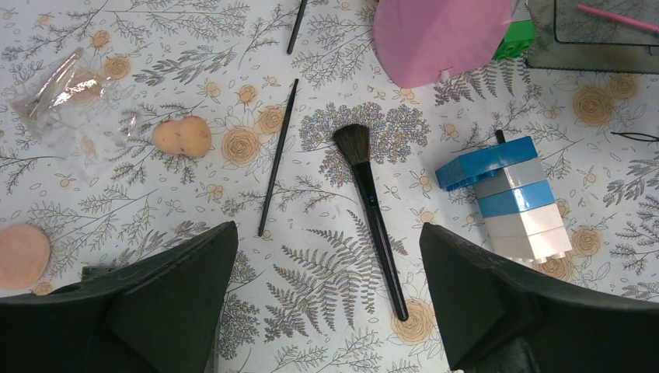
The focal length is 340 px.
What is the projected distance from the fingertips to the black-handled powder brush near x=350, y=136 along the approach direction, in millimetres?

165 millimetres.

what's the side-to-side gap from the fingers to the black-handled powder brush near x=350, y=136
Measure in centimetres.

2.1 centimetres to the right.

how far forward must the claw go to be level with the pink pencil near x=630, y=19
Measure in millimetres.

283 millimetres.

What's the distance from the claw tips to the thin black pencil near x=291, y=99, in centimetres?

22.8 centimetres.

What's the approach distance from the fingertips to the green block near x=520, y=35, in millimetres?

242 millimetres.

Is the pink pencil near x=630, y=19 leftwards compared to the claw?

No.

